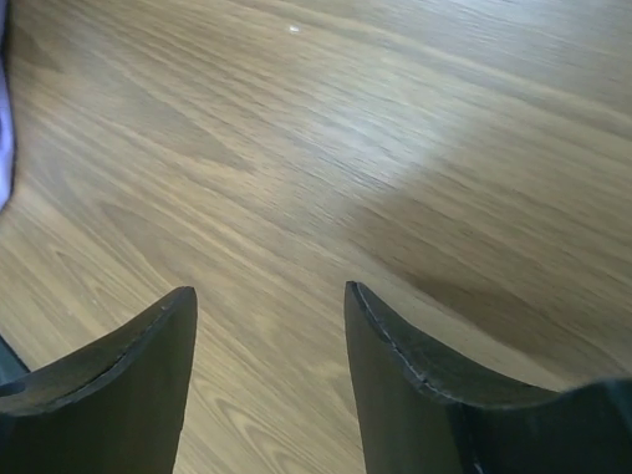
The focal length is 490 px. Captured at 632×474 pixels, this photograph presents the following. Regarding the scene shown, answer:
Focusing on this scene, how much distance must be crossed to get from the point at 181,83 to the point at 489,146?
0.400 ft

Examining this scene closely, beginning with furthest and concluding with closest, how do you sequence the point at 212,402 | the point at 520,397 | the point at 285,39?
the point at 212,402, the point at 285,39, the point at 520,397

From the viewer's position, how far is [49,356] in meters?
0.399

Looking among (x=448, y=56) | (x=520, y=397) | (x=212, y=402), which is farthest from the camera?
(x=212, y=402)

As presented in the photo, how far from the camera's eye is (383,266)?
16.4 cm

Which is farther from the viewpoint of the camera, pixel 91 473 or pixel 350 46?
pixel 350 46

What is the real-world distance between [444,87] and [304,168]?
2.21 inches

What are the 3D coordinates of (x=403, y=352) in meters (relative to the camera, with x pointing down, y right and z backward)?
(0.021, 0.016, -0.092)

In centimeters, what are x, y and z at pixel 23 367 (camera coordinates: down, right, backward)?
(12.6, -28.2, -45.5)

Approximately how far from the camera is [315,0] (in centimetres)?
14.5

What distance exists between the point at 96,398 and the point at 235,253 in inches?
5.42

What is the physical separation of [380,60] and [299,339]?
11.3 centimetres

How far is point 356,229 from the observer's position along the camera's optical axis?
0.542 feet

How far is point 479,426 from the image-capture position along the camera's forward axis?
0.152ft

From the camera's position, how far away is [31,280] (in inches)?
14.38

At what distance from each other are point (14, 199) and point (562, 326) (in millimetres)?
346

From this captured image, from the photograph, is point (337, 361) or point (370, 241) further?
point (337, 361)

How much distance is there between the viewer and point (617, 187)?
11.7cm

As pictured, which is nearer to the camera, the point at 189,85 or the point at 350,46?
the point at 350,46

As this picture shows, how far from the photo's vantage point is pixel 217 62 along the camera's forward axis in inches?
6.95

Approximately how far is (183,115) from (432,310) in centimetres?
12.2

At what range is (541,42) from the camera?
11.5 centimetres

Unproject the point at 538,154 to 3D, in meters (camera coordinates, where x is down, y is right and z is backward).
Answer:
(-0.020, 0.055, -0.124)
